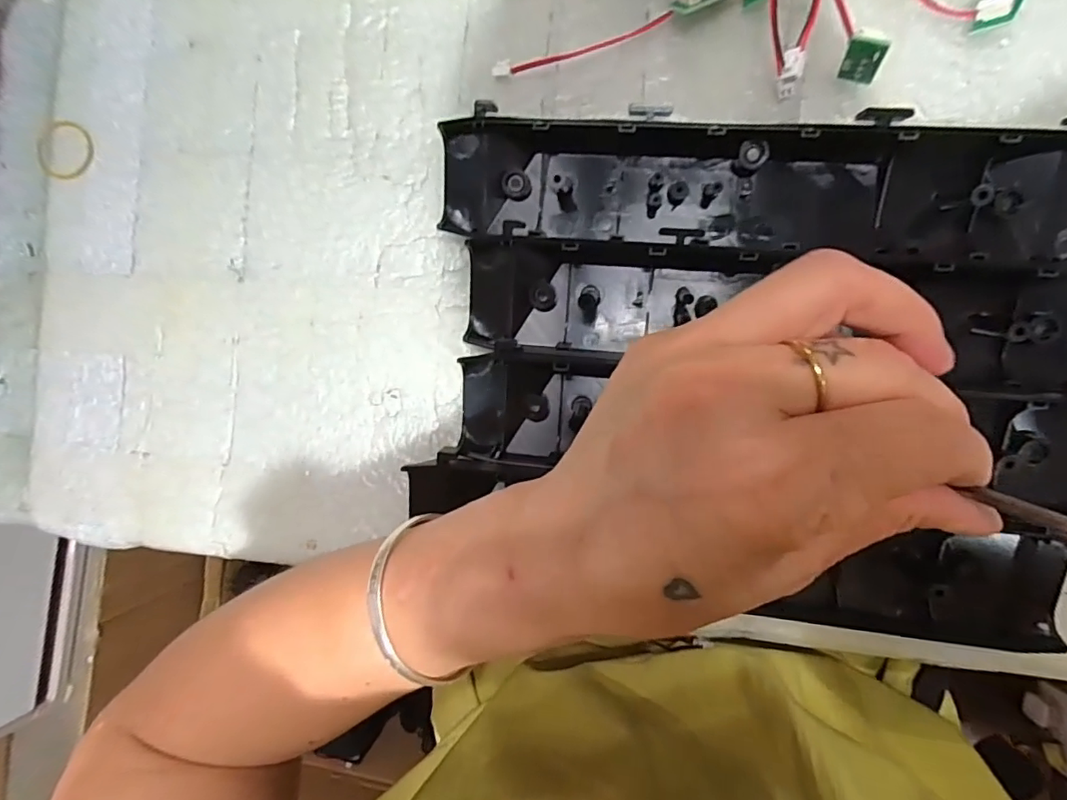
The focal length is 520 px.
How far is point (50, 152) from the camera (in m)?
0.274
